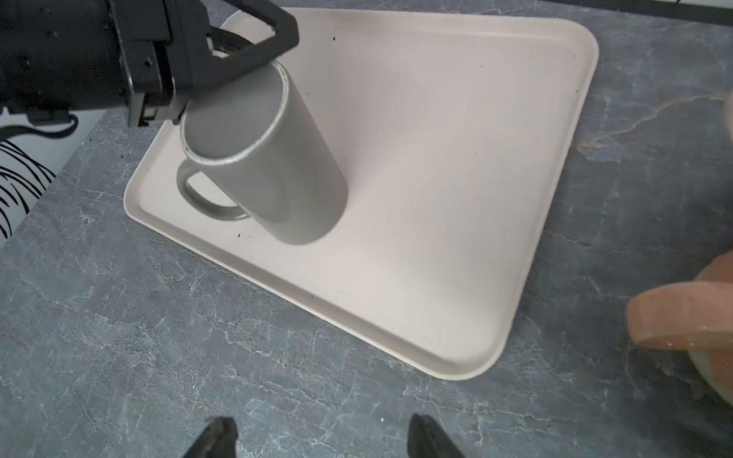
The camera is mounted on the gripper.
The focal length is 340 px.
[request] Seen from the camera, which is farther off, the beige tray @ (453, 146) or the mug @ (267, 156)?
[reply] Probably the beige tray.
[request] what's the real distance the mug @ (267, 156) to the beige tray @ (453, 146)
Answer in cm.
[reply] About 15.7 cm.
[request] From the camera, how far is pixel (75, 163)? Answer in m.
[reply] Estimated at 0.401 m.
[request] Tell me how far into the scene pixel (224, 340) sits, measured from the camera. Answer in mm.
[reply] Pixel (224, 340) sits about 268 mm away.
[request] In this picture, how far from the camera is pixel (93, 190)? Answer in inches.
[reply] Somewhere near 14.7 in.
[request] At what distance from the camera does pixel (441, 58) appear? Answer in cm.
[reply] Looks like 31.7 cm.
